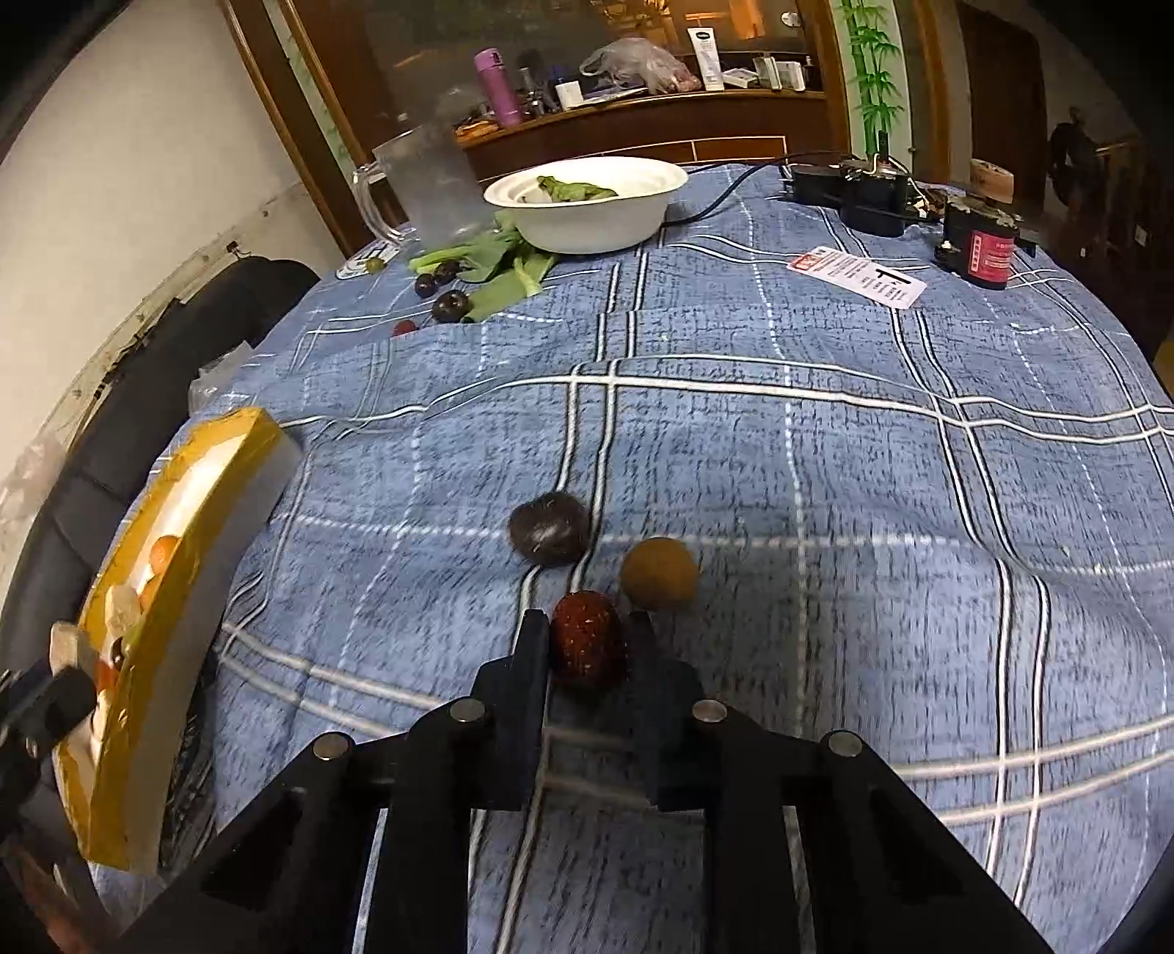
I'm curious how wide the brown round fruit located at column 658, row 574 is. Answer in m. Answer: 0.023m
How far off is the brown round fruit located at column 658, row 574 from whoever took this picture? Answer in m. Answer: 0.126m
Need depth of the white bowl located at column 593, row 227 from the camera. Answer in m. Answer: 0.257m
